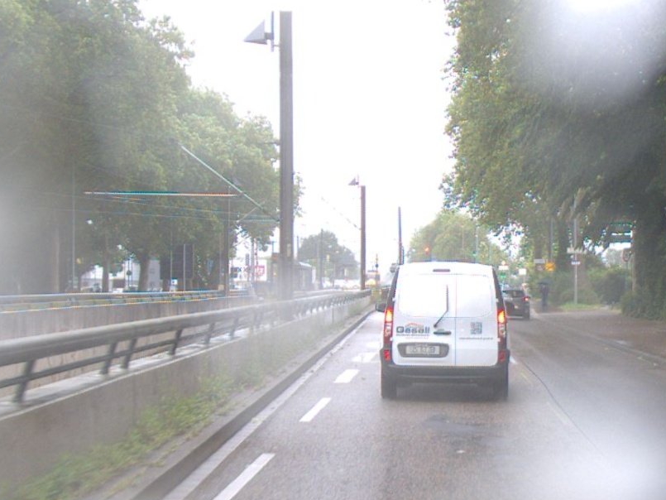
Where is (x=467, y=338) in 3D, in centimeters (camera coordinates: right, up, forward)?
(172, -108, 1700)

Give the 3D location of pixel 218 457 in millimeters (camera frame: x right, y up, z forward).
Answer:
(-1000, -1734, 11845)

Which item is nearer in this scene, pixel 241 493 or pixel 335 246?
pixel 241 493

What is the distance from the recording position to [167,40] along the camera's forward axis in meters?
77.6

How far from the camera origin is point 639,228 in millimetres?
52183

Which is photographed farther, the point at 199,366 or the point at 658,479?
the point at 199,366

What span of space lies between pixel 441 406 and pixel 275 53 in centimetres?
1278

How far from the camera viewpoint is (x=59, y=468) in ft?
28.3

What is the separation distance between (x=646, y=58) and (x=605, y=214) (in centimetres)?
590

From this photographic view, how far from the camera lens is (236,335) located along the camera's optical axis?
18.8 m

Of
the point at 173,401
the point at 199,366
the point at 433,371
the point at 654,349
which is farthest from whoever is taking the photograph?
the point at 654,349

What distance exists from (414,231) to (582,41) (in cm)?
3340

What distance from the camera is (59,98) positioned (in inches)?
2855

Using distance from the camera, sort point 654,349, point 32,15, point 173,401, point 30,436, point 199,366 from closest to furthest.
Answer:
point 30,436
point 173,401
point 199,366
point 654,349
point 32,15

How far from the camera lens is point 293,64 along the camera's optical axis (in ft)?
91.7

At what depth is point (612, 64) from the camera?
5197cm

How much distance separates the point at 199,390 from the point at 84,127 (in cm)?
6543

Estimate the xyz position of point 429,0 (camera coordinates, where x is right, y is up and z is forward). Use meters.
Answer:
(3.36, 8.24, 46.36)

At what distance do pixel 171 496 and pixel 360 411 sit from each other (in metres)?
7.25

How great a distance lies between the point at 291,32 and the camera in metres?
28.0

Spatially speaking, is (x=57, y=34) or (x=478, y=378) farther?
(x=57, y=34)

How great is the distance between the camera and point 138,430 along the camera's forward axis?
10936 millimetres

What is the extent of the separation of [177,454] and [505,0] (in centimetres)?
3693
